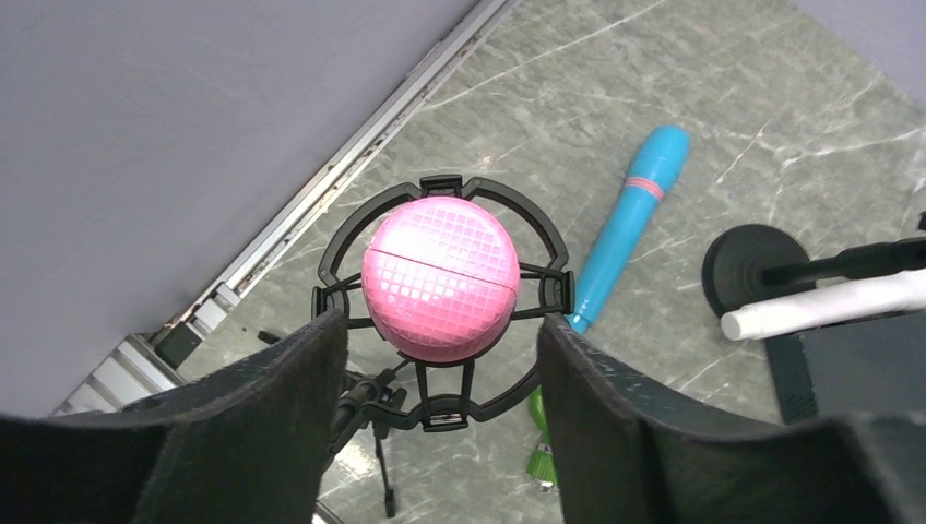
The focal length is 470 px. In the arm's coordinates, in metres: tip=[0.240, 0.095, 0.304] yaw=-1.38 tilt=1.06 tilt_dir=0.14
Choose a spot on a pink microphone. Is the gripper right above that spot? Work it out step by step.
Pink microphone: at (441, 272)
Spot straight below the gripper: (442, 320)
Offset right in the image ≈ -0.002 m
Offset up in the image ≈ 0.009 m
Image right, in the arm's axes = (cos(yaw), sin(yaw)) = (cos(-1.38), sin(-1.38)) = (0.190, -0.982)
Image up, in the arm's axes = (-sin(yaw), cos(yaw)) = (0.982, 0.190)
Move = offset right × image right + offset up × image up = -0.002 × (0.190, -0.982) + 0.009 × (0.982, 0.190) = (0.008, 0.004) m
New position = tip + move = (0.240, 0.095) + (0.008, 0.004) = (0.248, 0.099) m
Distance to move = √(0.008² + 0.004²) = 0.009 m
Lined up (within 0.02 m)? 0.009 < 0.02, so yes
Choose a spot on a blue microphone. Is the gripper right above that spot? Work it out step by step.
Blue microphone: at (661, 157)
Spot straight below the gripper: (442, 320)
Offset right in the image ≈ 0.213 m
Offset up in the image ≈ 0.168 m
Image right, in the arm's axes = (cos(yaw), sin(yaw)) = (cos(-1.38), sin(-1.38)) = (0.190, -0.982)
Image up, in the arm's axes = (-sin(yaw), cos(yaw)) = (0.982, 0.190)
Move = offset right × image right + offset up × image up = 0.213 × (0.190, -0.982) + 0.168 × (0.982, 0.190) = (0.205, -0.177) m
New position = tip + move = (0.240, 0.095) + (0.205, -0.177) = (0.445, -0.082) m
Distance to move = √(0.205² + (-0.177)²) = 0.271 m
Lined up (within 0.02 m)? 0.271 ≥ 0.02, so no
